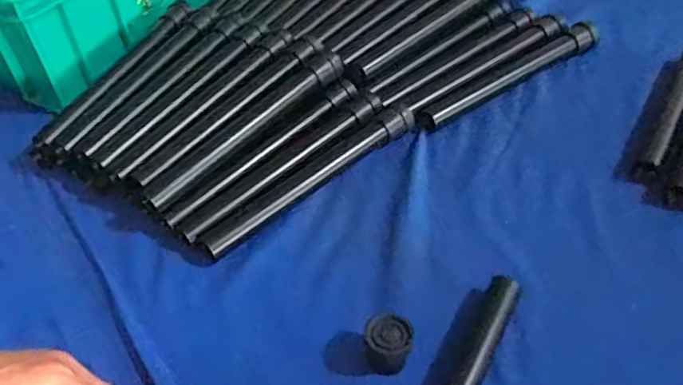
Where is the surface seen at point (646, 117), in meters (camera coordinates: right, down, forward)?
(0.306, -0.075, 0.604)

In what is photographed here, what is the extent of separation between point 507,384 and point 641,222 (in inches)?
8.14

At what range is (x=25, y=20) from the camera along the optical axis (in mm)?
592

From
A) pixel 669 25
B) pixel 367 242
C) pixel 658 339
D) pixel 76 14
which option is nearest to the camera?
pixel 658 339

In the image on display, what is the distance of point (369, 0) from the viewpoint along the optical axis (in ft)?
2.391

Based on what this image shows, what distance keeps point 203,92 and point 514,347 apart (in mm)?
385

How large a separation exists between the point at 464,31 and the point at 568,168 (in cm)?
22.7

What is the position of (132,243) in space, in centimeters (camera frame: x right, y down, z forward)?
(-18.9, 4.6, 54.5)

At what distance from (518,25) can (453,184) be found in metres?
0.258

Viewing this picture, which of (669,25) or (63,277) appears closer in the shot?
(63,277)

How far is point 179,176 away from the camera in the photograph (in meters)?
0.542

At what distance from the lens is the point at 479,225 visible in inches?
20.98

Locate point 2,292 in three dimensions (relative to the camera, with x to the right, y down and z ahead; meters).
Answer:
(-0.294, 0.087, 0.524)

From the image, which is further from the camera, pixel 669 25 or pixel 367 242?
pixel 669 25

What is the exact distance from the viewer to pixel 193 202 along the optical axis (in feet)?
1.787

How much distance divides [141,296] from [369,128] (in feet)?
0.869

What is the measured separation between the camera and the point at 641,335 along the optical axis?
0.457 m

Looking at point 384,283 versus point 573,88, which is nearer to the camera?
point 384,283

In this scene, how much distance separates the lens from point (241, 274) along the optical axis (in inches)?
20.06

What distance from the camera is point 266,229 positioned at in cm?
54.4

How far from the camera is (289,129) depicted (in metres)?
0.608

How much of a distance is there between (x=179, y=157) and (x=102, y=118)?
0.356ft

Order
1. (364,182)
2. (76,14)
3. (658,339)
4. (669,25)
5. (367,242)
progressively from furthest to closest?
(669,25) > (76,14) > (364,182) > (367,242) > (658,339)
